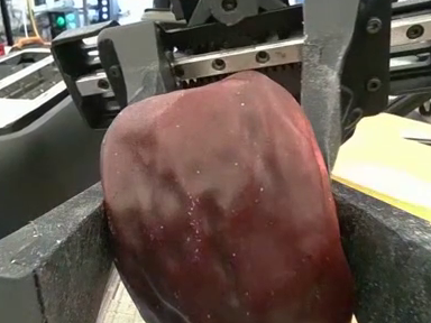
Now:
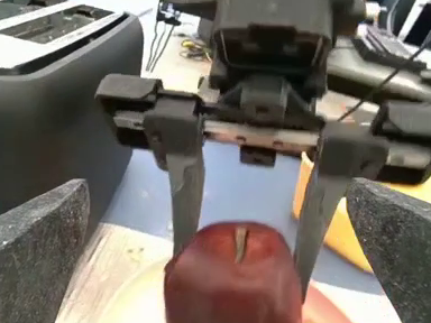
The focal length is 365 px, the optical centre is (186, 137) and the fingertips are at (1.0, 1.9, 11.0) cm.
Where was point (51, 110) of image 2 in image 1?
[45, 161]
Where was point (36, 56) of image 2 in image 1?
[26, 112]
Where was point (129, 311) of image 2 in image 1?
out of view
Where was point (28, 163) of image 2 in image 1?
[34, 213]
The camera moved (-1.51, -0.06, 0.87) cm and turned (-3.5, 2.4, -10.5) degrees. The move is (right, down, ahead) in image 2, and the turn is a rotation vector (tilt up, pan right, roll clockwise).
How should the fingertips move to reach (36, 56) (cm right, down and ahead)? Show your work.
Same point in image 1: (26, 112)
Lens distortion: small
Without the rotation = (26, 112) rotated by (3.5, -2.4, 10.5) degrees = (16, 58)
Disparity in x = 16 - 36 = -20 px
Pixels from centre = 16 - 186 = -170 px
Depth = (focal length · move right - pixels from centre · move ahead) / disparity = (365 · (-1.51) - (-170) · 0.87) / (-20) = (-551.15 - (-147.9)) / (-20) = -403.25 / (-20) = 20.2 cm
Right of the camera = (x - centre x) · depth / focal length = (36 - 186) · 20.2 / 365 = -8.3 cm
Down from the camera = (y - centre y) · depth / focal length = (56 - 137) · 20.2 / 365 = -4.5 cm
From the fingertips = (right, down, depth) - fingertips = (-8.3, -4.5, 20.2) - (1.0, 1.9, 11.0) = (-9.3, -6.4, 9.2) cm
Between the fingers? no
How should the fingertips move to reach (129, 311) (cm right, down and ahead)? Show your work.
Same point in image 1: out of view, so can't triangulate
Depth ≈ 26.8 cm
Right of the camera = (x - centre x) · depth / focal length = (129 - 186) · 26.8 / 365 = -4.2 cm
Down from the camera = (y - centre y) · depth / focal length = (311 - 137) · 26.8 / 365 = 12.8 cm
From the fingertips = (right, down, depth) - fingertips = (-4.2, 12.8, 26.8) - (1.0, 1.9, 11.0) = (-5.2, 10.9, 15.8) cm
Between the fingers? no
